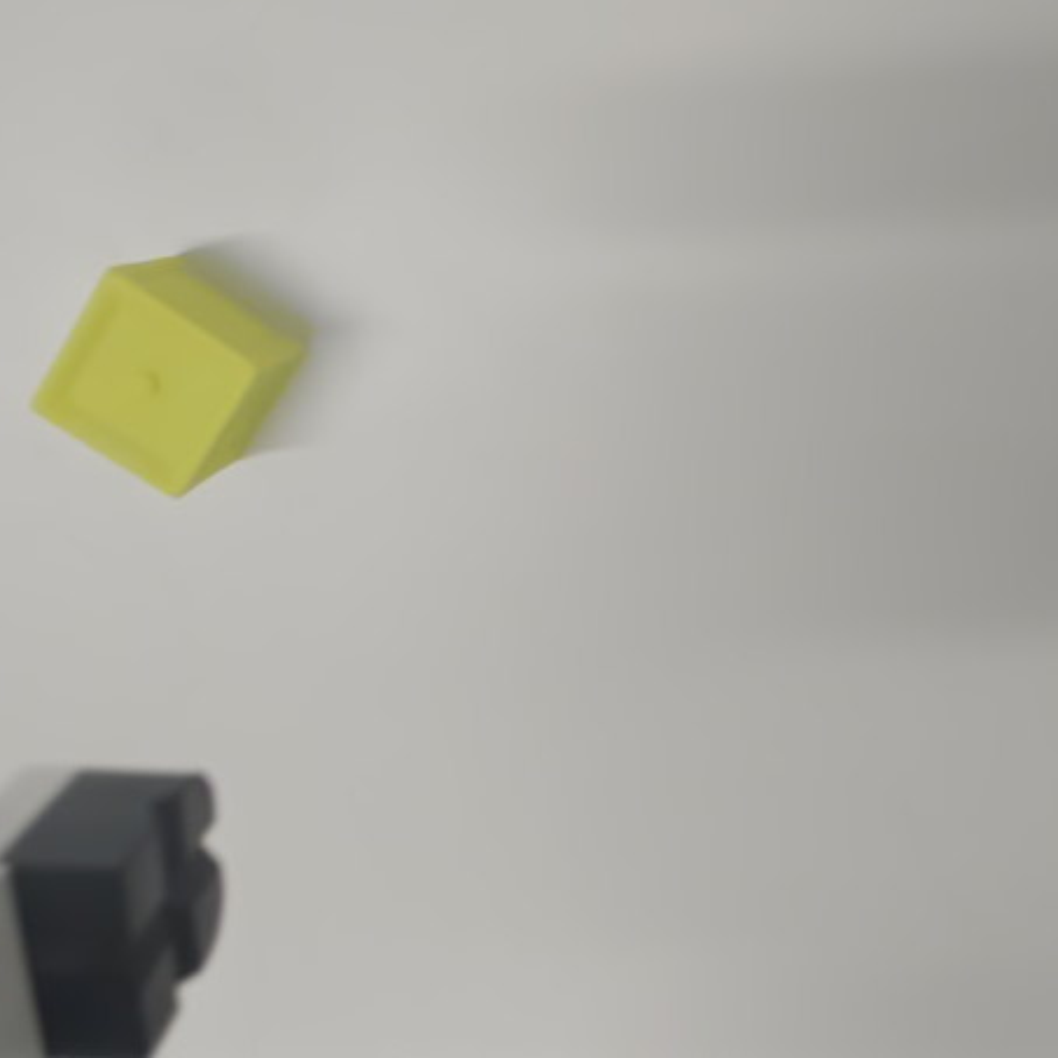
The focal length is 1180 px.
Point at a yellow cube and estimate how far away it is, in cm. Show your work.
Pixel: (169, 377)
Opposite edges: (85, 309), (268, 422)
Apparent span = √((268 − 85)² + (422 − 309)²) = 215 px
Physical span ≈ 7.3 cm
Distance = focal length × physical span ÷ apparent span = 1180 × 7.3 ÷ 215 = 40.1 cm
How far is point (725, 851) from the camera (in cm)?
48.7
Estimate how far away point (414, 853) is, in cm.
48.5
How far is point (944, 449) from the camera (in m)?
0.444
